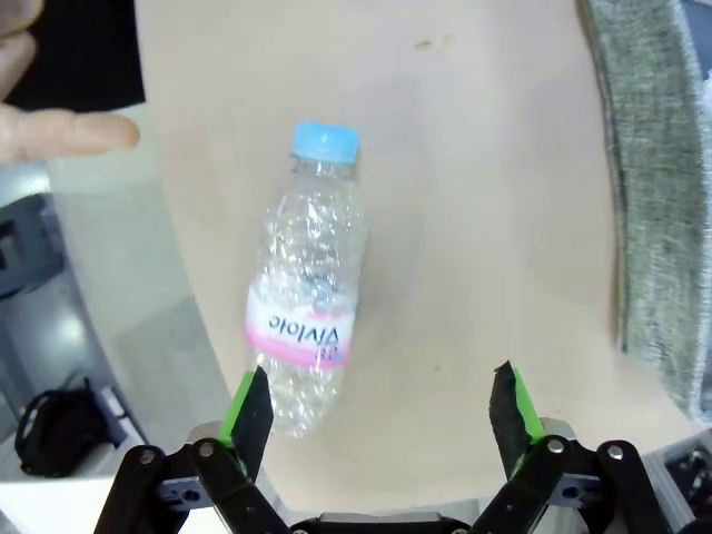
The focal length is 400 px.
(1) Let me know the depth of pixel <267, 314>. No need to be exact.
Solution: Approximately 197 mm
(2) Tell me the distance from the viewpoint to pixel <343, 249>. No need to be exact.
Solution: Approximately 190 mm
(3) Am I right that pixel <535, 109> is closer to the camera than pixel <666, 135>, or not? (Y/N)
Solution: N
